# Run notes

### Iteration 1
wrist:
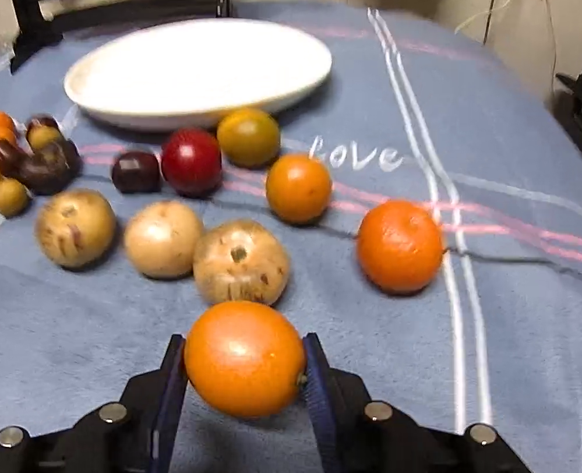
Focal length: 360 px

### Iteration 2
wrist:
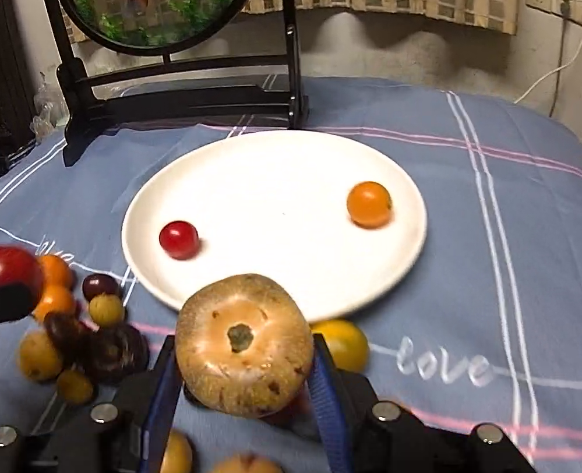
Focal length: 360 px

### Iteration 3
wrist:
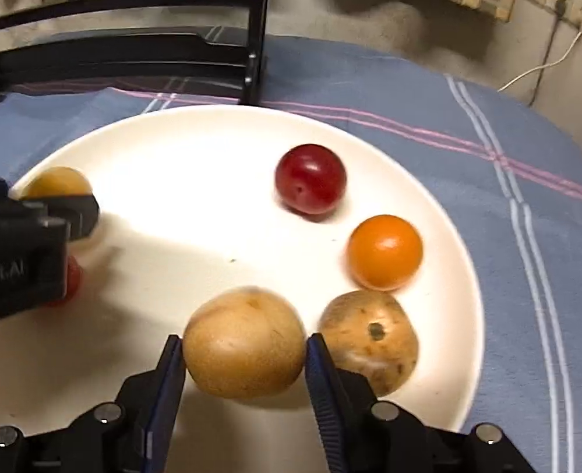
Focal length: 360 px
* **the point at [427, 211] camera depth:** 0.19 meters
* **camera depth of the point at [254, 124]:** 0.23 meters
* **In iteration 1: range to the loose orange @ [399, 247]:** 0.16 meters
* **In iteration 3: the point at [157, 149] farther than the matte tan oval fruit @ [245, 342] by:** 0.12 meters
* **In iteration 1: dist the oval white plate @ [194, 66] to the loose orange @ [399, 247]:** 0.31 meters
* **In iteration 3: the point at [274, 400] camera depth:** 0.14 meters
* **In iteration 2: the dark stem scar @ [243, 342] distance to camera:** 0.10 meters
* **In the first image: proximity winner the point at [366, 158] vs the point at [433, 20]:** the point at [366, 158]
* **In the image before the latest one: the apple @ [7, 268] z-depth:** 0.13 meters
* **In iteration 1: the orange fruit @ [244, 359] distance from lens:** 0.10 meters
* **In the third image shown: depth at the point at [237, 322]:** 0.10 meters
